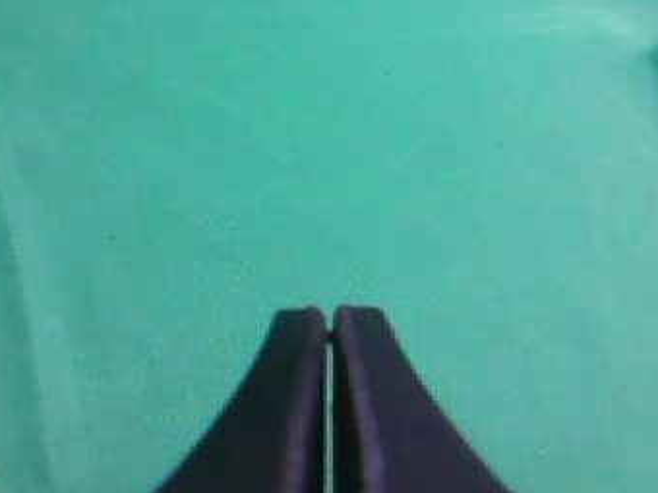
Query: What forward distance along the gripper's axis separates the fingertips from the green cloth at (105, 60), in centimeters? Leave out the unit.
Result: 26.5
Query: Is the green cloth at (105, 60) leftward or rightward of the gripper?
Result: left
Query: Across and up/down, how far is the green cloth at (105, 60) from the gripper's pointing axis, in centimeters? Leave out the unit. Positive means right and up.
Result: -8.9, -3.6
